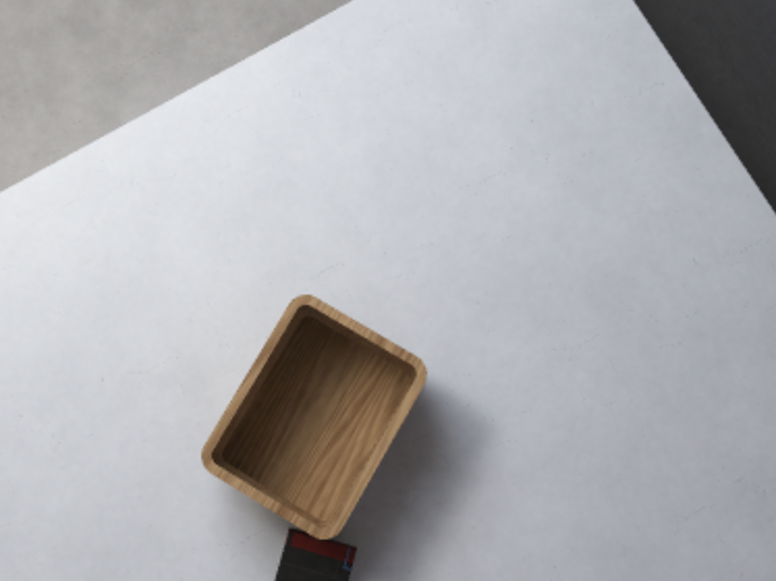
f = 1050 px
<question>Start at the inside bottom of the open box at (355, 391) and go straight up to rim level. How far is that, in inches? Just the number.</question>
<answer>3.1</answer>
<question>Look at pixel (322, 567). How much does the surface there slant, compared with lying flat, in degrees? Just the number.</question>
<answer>0</answer>
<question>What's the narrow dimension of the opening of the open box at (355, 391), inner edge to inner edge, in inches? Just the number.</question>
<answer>4.3</answer>
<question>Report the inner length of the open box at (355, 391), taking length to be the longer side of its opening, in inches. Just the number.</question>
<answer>5.7</answer>
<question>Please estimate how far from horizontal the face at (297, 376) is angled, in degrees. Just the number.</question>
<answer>0</answer>
